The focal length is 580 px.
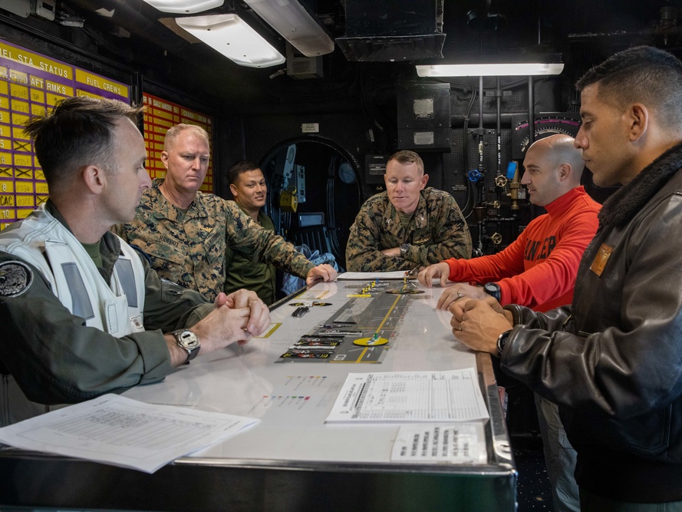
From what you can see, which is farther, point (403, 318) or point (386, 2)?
point (386, 2)

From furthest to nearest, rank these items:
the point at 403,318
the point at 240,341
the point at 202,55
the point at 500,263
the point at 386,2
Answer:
the point at 202,55, the point at 386,2, the point at 500,263, the point at 403,318, the point at 240,341

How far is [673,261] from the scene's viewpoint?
113 centimetres

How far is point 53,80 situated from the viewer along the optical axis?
3735 mm

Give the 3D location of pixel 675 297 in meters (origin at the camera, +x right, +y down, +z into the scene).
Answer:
(0.65, 0.08, 1.10)

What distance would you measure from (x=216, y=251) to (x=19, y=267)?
6.50 feet

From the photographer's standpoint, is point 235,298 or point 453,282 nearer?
point 235,298

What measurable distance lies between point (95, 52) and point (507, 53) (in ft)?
13.0

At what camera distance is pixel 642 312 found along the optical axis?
114 cm

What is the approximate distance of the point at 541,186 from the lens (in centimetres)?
279

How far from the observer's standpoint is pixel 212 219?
3.41 m

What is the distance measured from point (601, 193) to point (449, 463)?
5470mm

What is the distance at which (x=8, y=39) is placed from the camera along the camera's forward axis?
335 centimetres

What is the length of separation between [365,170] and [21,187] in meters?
3.61

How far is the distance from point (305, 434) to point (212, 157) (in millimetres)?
5837

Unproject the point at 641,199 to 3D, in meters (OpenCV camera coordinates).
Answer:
(0.69, -0.13, 1.32)

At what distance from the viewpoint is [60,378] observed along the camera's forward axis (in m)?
1.36

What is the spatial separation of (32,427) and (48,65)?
3.19 m

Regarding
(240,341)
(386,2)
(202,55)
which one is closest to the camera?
(240,341)

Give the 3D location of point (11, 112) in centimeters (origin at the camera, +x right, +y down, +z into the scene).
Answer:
(-189, -82, 338)

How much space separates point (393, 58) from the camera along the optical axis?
4.35 metres

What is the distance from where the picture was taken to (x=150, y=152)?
16.8ft

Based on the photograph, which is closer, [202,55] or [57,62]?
[57,62]
